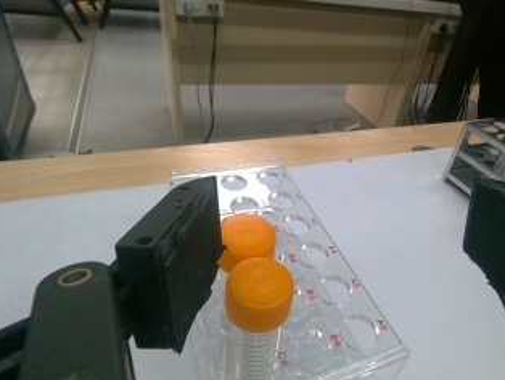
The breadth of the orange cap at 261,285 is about 19 mm.
